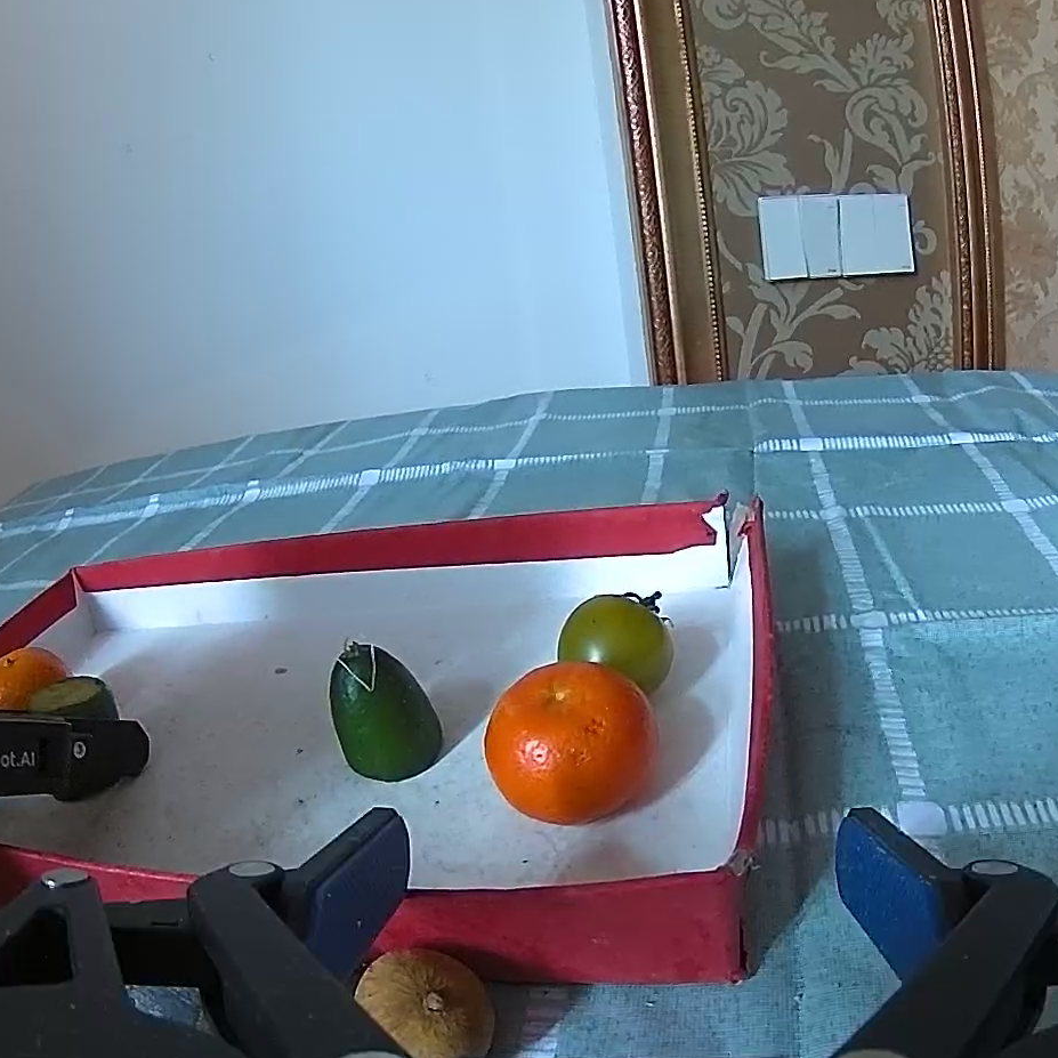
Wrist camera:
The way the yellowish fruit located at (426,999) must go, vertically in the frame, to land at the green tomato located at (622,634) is up.
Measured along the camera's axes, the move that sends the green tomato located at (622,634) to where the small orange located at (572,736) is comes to 1.2 centimetres left, 2.4 centimetres down and 4.2 centimetres back.
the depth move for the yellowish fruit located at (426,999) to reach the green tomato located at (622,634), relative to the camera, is farther
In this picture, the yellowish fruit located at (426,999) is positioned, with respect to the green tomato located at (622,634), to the left.
